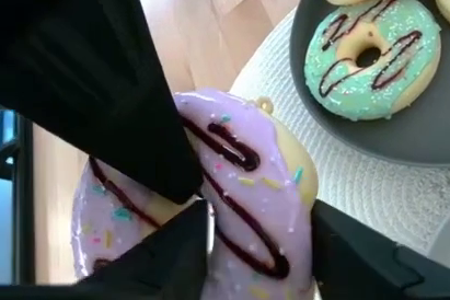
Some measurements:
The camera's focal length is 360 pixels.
- What lateral offset separates the purple donut located at (237, 215) from the gripper's fingertips?
- left: 8mm
